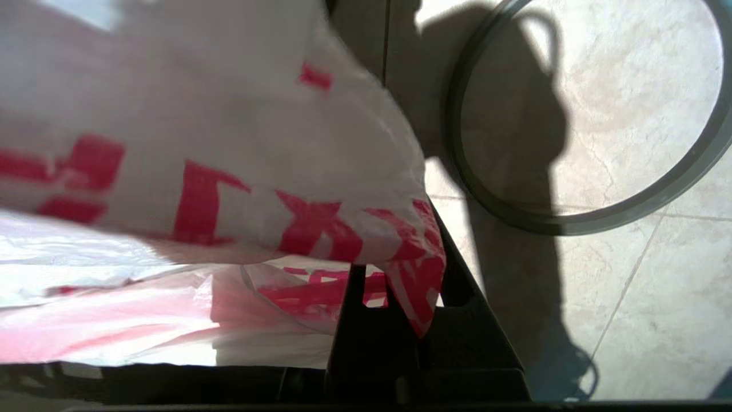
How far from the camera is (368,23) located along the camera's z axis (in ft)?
1.06

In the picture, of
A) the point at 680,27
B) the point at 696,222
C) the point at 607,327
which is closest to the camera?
the point at 680,27

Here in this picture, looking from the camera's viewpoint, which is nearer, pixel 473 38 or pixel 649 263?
pixel 473 38

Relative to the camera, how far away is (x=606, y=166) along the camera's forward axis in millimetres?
366

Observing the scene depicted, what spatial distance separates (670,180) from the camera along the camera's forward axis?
365mm

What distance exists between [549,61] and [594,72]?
42 mm

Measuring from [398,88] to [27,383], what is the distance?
79.8 centimetres

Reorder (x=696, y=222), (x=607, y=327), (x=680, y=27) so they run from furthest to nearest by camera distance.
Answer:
(x=607, y=327), (x=696, y=222), (x=680, y=27)

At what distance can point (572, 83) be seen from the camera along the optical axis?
0.33 m

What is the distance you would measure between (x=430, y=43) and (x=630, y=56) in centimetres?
17.3

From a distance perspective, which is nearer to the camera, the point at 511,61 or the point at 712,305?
the point at 511,61

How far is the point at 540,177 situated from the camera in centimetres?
37.8

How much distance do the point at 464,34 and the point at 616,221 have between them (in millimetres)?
257

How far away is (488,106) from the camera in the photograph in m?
0.35

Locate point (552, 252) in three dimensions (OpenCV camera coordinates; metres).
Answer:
(0.212, 0.051, 0.420)

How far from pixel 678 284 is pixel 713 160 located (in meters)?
0.16

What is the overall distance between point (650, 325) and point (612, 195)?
206 millimetres

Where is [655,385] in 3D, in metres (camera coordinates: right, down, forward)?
(0.402, 0.249, 0.509)

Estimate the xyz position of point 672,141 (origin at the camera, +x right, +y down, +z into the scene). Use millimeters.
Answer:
(291, -63, 348)

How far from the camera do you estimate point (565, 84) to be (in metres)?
0.33

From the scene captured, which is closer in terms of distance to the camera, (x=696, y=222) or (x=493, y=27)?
(x=493, y=27)

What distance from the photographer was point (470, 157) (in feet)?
1.23

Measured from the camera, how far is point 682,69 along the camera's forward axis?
31.8 centimetres
